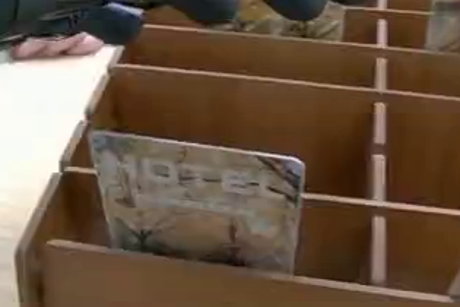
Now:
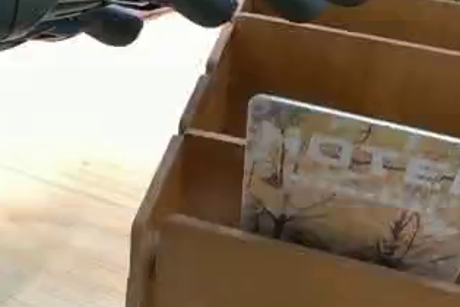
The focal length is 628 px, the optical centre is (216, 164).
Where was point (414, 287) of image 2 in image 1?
[253, 280]
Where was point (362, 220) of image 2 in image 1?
[202, 227]
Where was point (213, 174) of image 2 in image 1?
[93, 204]
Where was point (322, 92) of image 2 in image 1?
[193, 127]
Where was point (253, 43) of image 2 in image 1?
[128, 89]
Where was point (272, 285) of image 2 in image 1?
[139, 292]
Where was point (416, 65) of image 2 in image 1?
[268, 96]
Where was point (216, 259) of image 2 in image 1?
[90, 274]
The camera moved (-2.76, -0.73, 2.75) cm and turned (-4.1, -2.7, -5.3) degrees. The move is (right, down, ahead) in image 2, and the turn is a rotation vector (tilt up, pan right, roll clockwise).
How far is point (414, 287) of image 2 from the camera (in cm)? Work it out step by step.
Match in image 1: (253, 280)
Lens distortion: small
Corrected for the turn = (253, 280) rotated by (4.1, 2.7, 5.3) degrees = (273, 239)
Shift in x = 273 − 414 = -141 px
Pixels from centre = 273 − 216 = 57 px
Depth = (focal length × move right − pixels from centre × move ahead) ÷ shift = (628 × (-2.76) − 57 × 2.75) ÷ (-141) = (-1733.28 − 156.75) ÷ (-141) = -1890.03 ÷ (-141) = 13.4 cm
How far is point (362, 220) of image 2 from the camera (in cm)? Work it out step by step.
Match in image 1: (202, 227)
Lens distortion: small
Corrected for the turn = (202, 227) rotated by (4.1, 2.7, 5.3) degrees = (228, 182)
Shift in x = 228 − 362 = -134 px
Pixels from centre = 228 − 216 = 12 px
Depth = (focal length × move right − pixels from centre × move ahead) ÷ shift = (628 × (-2.76) − 12 × 2.75) ÷ (-134) = (-1733.28 − 33) ÷ (-134) = -1766.28 ÷ (-134) = 13.2 cm
